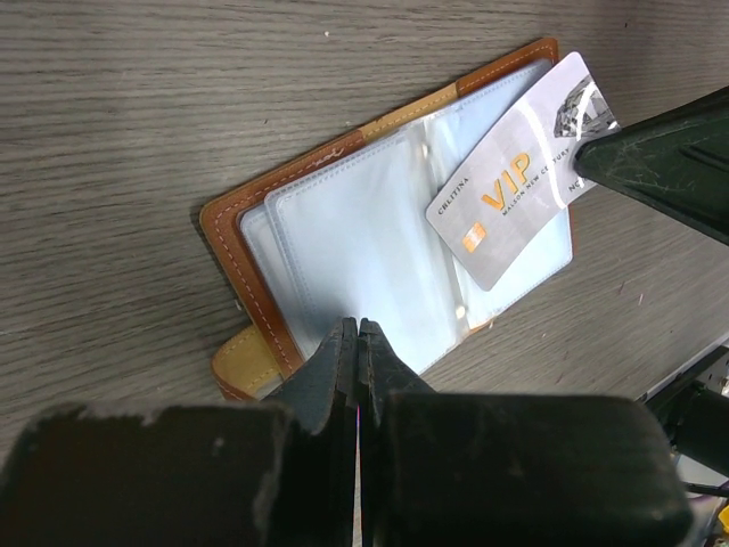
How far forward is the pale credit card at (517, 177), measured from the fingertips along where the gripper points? 2.5 inches
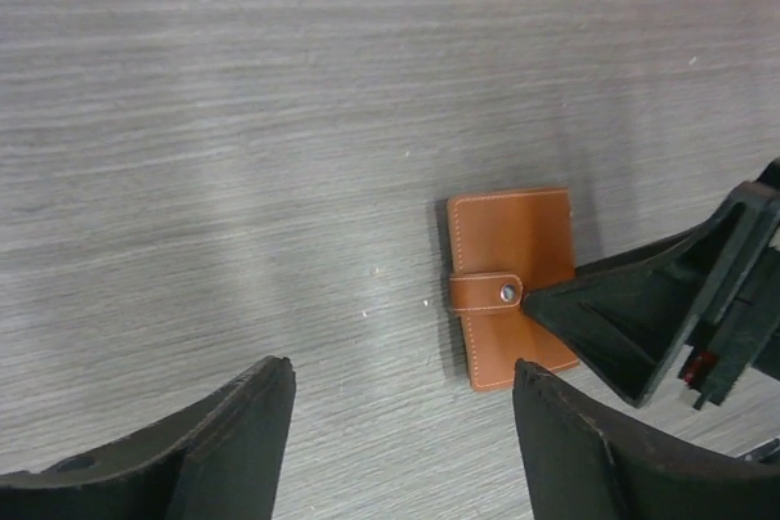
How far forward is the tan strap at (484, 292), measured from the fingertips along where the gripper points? 3.7 inches
